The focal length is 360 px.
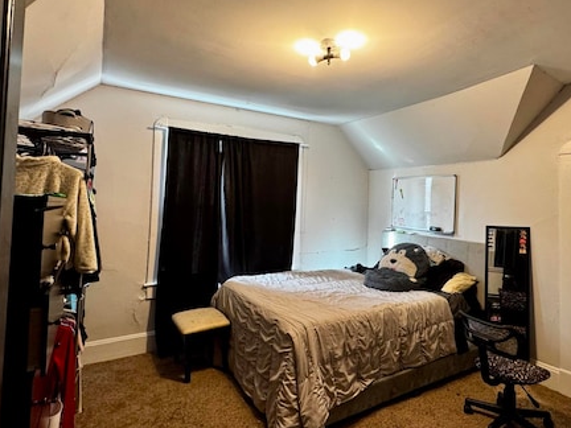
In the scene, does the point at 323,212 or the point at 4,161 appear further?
the point at 323,212

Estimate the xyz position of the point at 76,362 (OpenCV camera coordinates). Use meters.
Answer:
(-1.24, 0.89, 2.39)

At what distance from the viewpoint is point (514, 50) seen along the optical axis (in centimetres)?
214

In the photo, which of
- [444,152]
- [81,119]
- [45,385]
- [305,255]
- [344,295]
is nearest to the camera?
[45,385]

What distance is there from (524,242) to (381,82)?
1.88 meters

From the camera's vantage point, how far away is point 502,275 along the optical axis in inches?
119

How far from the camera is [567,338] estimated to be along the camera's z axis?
8.58ft

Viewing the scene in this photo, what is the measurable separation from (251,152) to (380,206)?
6.16ft

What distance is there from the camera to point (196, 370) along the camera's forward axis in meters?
3.27

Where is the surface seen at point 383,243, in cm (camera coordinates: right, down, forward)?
(132, 38, 456)

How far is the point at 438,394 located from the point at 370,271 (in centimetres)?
119

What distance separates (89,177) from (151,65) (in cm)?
99

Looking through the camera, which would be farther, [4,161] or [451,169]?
[451,169]

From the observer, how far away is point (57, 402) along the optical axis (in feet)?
6.72

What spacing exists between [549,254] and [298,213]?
265cm

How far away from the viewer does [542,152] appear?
278cm

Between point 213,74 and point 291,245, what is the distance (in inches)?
82.7

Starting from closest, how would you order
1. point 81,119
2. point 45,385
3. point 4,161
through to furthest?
point 4,161
point 45,385
point 81,119

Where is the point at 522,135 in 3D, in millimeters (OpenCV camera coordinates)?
(2140, -708, 2929)

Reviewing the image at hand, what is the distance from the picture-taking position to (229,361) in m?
3.14

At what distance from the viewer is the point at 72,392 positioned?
2318 millimetres

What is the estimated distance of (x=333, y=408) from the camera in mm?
2312

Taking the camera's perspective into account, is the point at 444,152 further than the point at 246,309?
Yes
